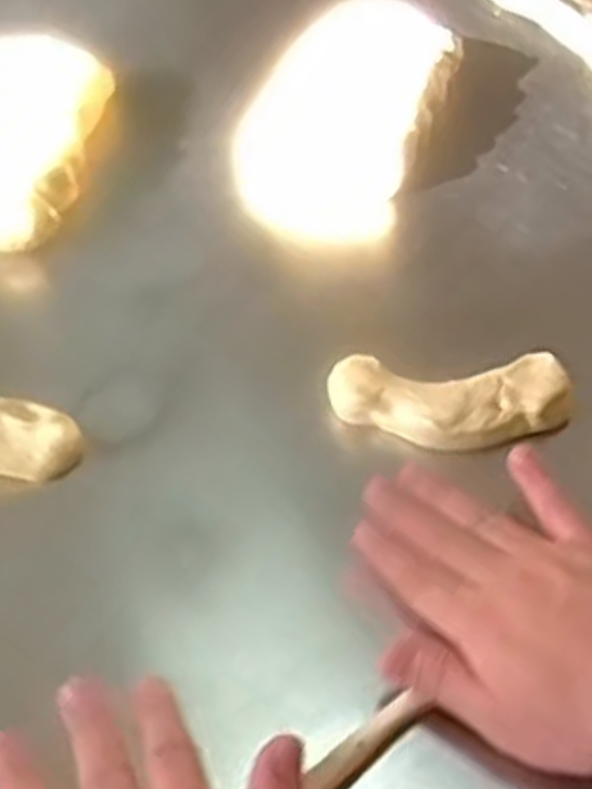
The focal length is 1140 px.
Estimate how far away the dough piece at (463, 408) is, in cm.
63.3
